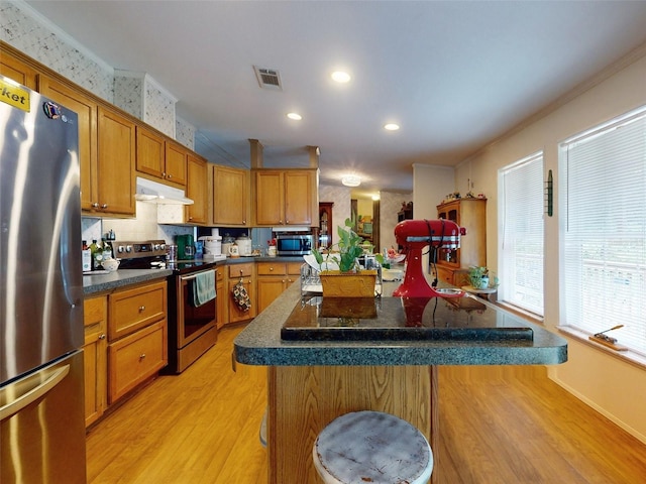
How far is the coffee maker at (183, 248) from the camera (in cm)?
344.3
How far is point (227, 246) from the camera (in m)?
4.082
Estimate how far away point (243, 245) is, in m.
4.141
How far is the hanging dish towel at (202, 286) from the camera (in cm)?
276.2
